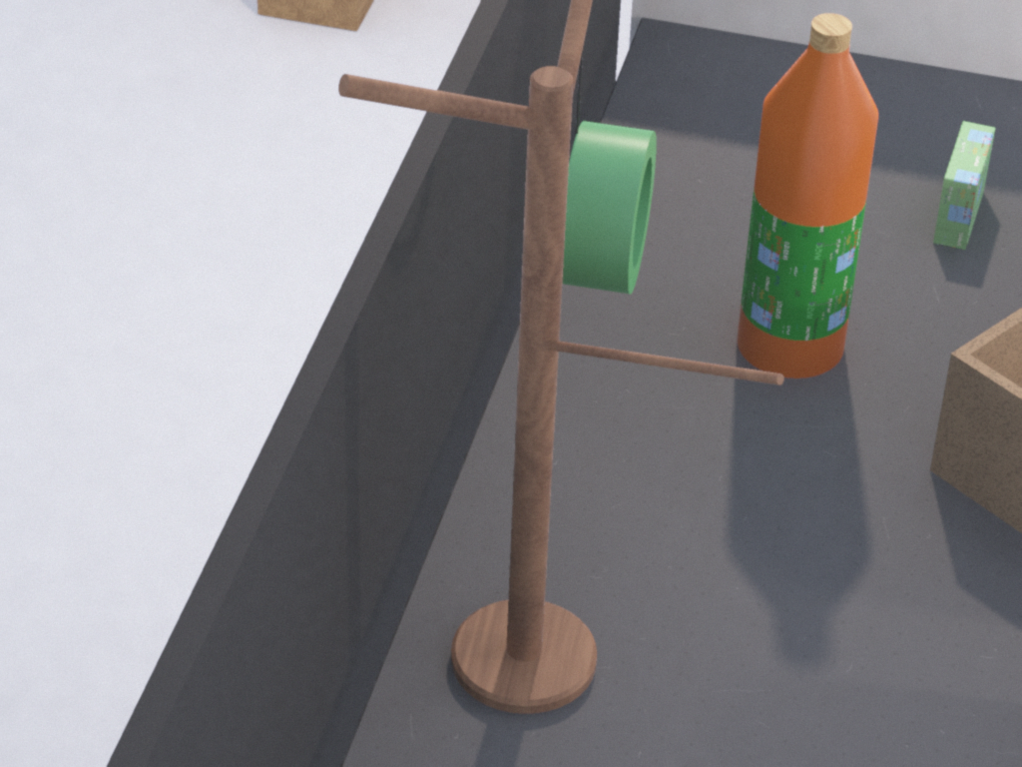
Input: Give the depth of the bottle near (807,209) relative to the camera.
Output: Around 2.04 m.
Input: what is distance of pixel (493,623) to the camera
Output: Around 1.92 m.
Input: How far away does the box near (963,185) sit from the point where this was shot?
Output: Around 2.25 m.
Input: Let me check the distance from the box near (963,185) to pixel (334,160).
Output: Around 1.77 m.
